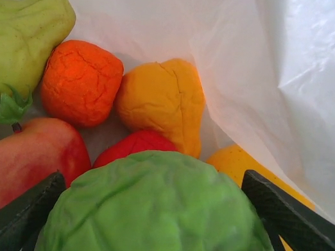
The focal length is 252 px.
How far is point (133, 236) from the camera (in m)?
0.07
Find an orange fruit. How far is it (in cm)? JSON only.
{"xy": [80, 81], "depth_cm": 15.9}
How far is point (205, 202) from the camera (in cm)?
8.1
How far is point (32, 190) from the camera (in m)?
0.08
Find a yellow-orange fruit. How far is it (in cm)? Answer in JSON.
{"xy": [163, 103], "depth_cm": 16.9}
